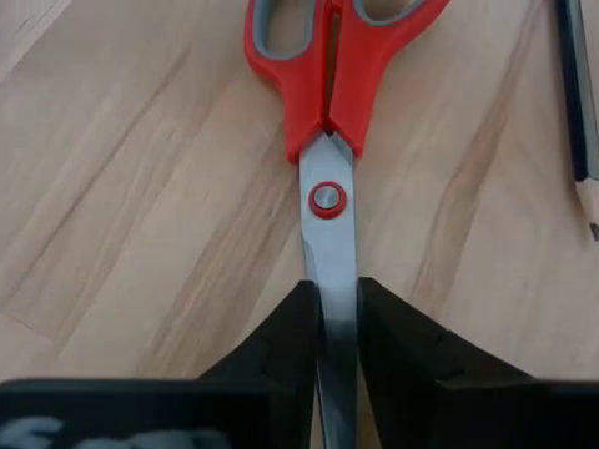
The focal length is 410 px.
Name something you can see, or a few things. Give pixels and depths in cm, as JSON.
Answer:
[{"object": "silver blades", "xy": [330, 270], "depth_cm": 10.2}]

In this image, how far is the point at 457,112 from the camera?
11.7cm

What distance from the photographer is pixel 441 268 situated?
10.3 cm

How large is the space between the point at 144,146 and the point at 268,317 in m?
0.08

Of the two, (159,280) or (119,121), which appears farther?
(119,121)

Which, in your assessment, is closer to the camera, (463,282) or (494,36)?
(463,282)

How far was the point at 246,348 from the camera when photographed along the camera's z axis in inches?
2.68

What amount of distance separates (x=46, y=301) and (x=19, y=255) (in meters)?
0.02

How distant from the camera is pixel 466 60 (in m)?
0.12

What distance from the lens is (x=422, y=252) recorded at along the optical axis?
0.10 meters

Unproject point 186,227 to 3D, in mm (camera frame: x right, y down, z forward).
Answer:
(-32, 1, 115)

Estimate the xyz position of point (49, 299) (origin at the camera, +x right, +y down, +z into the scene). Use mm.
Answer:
(-70, 21, 112)

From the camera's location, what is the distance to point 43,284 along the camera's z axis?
11.4 cm

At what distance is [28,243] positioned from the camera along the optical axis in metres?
0.12

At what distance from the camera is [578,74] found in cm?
11.6

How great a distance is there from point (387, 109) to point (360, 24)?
2.7cm

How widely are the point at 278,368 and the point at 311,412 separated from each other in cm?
2.7
